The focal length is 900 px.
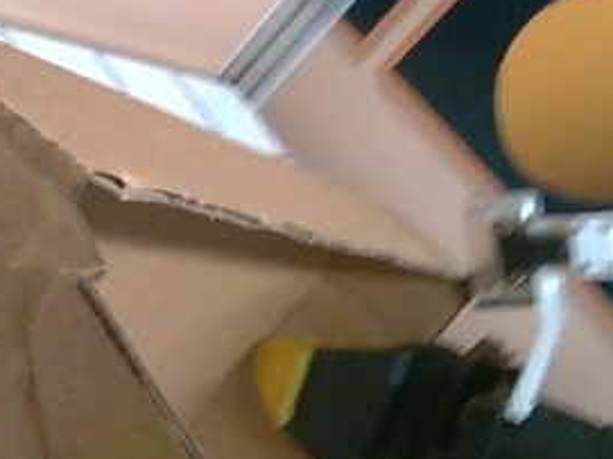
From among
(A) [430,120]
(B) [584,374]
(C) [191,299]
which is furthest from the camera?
(A) [430,120]

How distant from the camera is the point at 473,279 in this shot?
0.33m

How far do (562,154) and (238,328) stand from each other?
1.690 feet

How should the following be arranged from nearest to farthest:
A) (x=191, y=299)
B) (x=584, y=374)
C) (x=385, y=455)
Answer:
(x=191, y=299) < (x=385, y=455) < (x=584, y=374)

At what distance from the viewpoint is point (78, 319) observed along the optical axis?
9.1cm

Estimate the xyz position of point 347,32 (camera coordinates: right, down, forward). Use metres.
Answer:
(0.038, -0.192, 0.881)

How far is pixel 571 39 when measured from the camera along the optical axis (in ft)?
2.58

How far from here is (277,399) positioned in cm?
35.6

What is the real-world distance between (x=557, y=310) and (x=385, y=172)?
21.34 inches

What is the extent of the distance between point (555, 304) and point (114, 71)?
45.0cm

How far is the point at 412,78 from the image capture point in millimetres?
849

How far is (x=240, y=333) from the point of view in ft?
1.14

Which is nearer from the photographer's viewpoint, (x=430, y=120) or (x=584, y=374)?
(x=584, y=374)

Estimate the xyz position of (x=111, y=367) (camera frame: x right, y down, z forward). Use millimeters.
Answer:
(-20, 14, 89)

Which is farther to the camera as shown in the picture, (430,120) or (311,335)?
(430,120)

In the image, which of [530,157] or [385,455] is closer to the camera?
[385,455]

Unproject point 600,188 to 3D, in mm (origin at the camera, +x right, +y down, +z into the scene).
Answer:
(238, -34, 773)

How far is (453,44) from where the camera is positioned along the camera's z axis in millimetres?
834

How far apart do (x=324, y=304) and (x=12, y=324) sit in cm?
26.5

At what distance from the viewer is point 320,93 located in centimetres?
89.3

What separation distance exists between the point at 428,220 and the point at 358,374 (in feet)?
1.68

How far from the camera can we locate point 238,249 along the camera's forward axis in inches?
11.58
